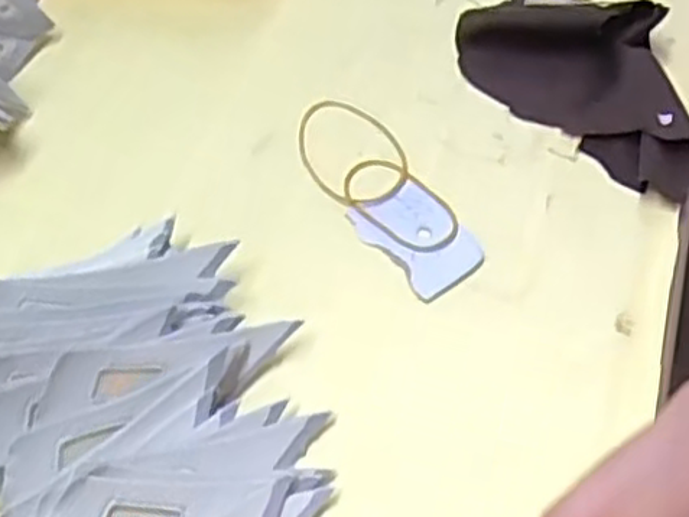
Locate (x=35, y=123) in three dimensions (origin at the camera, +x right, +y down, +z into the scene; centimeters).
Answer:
(-13.5, -5.9, 40.4)

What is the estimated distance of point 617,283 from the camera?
14.04 inches

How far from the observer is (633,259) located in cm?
36.2

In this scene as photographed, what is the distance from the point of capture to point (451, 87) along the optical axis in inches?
16.77

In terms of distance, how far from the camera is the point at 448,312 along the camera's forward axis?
351mm

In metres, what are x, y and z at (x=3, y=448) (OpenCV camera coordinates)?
(-0.103, 0.058, 0.280)

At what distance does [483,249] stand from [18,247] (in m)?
0.189

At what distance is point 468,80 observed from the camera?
1.403 feet

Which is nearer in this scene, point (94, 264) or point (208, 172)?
point (94, 264)

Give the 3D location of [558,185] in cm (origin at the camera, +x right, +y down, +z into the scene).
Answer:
(9.2, -3.2, 39.0)

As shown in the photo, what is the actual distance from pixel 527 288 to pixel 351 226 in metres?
0.076

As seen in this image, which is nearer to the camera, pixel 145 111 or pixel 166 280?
pixel 166 280

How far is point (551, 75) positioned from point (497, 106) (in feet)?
0.103

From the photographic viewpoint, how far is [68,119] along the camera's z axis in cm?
40.9

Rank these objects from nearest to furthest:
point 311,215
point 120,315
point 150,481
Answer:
point 150,481 → point 120,315 → point 311,215

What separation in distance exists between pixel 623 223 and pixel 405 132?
0.103 m

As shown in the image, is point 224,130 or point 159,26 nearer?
point 224,130

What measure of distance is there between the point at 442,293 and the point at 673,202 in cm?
11.1

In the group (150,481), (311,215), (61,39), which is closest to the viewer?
(150,481)

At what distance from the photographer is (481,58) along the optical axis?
0.429m

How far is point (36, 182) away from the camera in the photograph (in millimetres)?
390

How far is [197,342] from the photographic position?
317 millimetres

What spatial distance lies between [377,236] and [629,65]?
0.150 m
